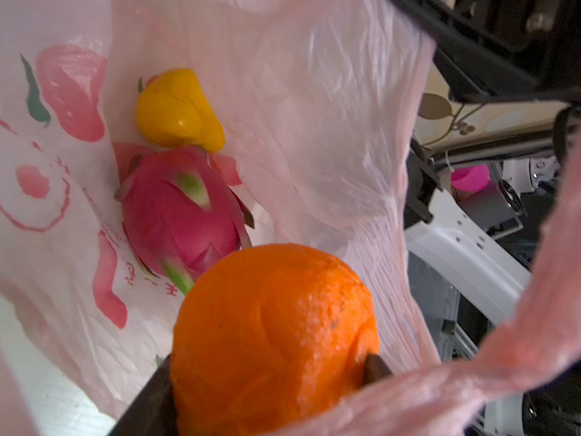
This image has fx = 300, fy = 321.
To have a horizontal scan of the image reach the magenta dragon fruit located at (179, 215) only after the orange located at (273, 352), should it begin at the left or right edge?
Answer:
right
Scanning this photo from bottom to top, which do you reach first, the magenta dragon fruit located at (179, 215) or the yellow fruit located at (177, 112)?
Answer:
the magenta dragon fruit
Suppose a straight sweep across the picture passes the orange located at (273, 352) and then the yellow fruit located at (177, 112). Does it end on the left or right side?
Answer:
left
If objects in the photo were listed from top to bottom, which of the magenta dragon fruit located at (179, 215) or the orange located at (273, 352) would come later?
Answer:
the orange
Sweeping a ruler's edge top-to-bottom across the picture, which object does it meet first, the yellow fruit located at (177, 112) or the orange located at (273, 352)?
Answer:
the yellow fruit
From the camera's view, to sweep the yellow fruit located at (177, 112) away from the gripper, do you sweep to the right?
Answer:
no
